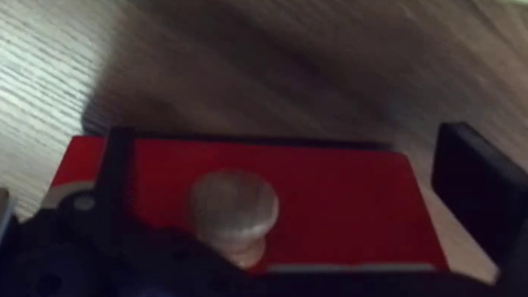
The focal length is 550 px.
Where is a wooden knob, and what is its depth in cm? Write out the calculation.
Pixel: (235, 207)
Edges: (189, 198), (271, 230)
Span in pixels = √((271 − 189)² + (230 − 198)²) = 88 px
Real span ≈ 2.3 cm
Depth = focal length × real span / span in pixels = 550 × 2.3 / 88 = 14.4 cm
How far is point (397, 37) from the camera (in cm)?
16.7
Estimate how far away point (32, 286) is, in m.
0.110
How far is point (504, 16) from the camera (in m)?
0.160
